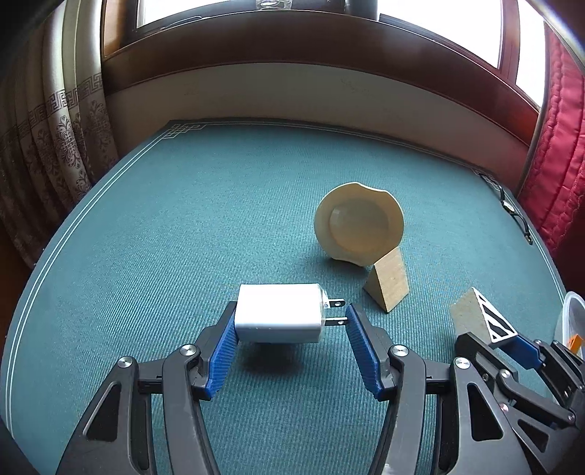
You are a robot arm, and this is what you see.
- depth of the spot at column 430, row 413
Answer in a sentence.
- From the lens, the spot at column 430, row 413 is about 96 mm away.
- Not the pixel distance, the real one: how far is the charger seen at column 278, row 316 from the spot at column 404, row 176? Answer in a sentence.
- The segment joining the charger seen at column 278, row 316 and the spot at column 404, row 176 has a length of 272 mm.
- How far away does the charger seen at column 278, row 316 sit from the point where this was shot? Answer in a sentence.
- In this image, the depth of the charger seen at column 278, row 316 is roughly 104 mm.
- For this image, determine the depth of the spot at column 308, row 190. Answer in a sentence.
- The depth of the spot at column 308, row 190 is 234 mm.
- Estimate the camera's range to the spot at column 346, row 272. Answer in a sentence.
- In camera coordinates, the spot at column 346, row 272 has a depth of 168 mm.
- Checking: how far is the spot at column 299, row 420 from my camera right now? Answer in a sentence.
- The distance between the lens and the spot at column 299, row 420 is 99 mm.
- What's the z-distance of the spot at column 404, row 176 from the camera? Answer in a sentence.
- The distance from the camera to the spot at column 404, row 176 is 277 mm.
